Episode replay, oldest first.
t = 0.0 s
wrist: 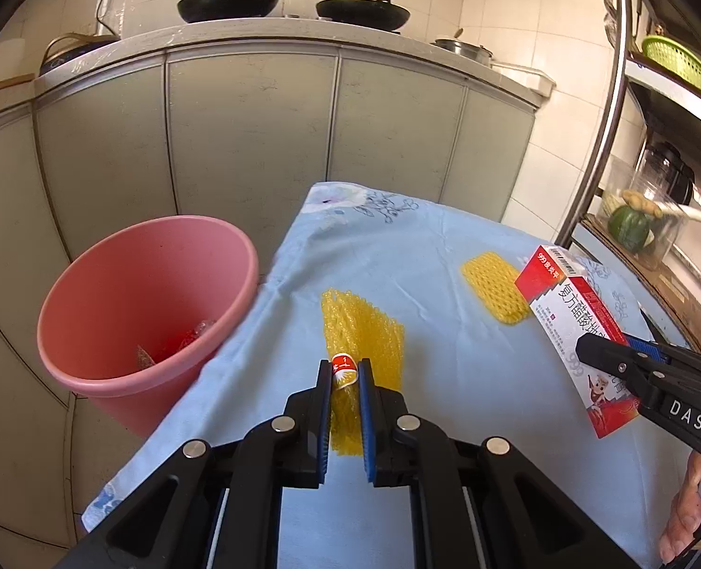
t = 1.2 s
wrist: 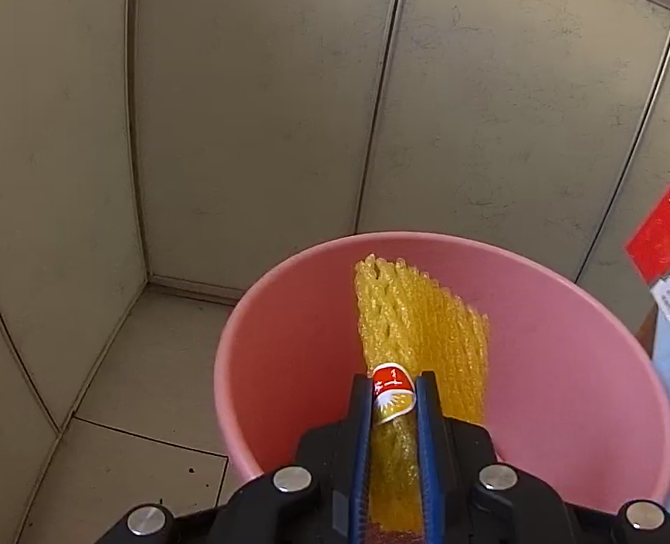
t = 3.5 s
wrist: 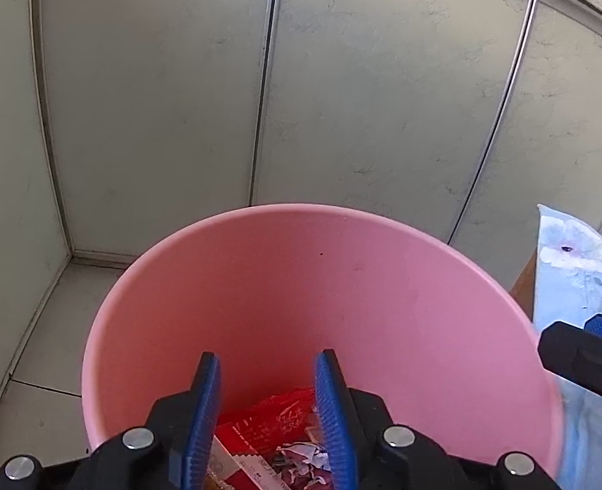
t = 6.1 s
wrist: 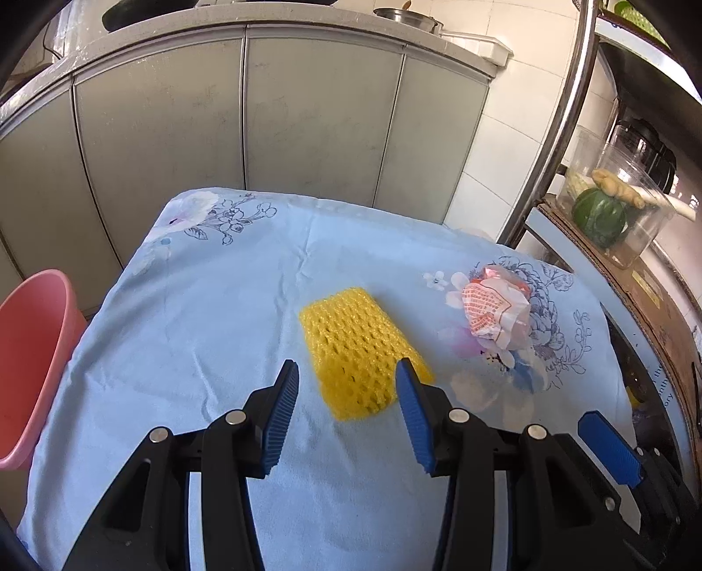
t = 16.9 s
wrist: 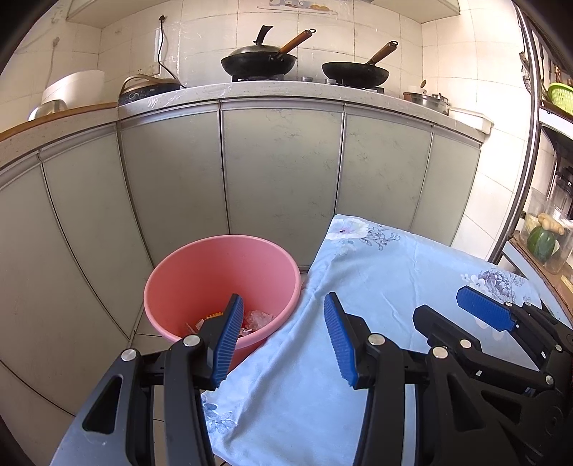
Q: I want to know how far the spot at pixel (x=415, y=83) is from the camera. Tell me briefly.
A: 98.7 cm, roughly.
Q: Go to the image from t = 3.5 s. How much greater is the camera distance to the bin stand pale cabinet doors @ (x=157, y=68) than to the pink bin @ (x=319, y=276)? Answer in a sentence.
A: The gap is 27.8 cm.
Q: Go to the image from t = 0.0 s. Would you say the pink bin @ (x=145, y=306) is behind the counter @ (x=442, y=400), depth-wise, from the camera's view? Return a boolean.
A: true
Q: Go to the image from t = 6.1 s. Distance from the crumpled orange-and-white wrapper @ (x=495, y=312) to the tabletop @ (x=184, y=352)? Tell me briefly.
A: Just about 21.0 cm.
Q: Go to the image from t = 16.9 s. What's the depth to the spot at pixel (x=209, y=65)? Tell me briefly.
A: About 87.6 cm from the camera.
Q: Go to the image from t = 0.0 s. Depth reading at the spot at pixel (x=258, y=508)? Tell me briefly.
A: 4.6 cm, roughly.
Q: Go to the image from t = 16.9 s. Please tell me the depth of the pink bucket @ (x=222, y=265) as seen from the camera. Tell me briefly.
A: Somewhere near 40.0 cm.
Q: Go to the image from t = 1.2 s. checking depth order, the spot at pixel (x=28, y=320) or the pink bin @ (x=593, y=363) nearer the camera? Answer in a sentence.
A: The pink bin @ (x=593, y=363) sits closer.
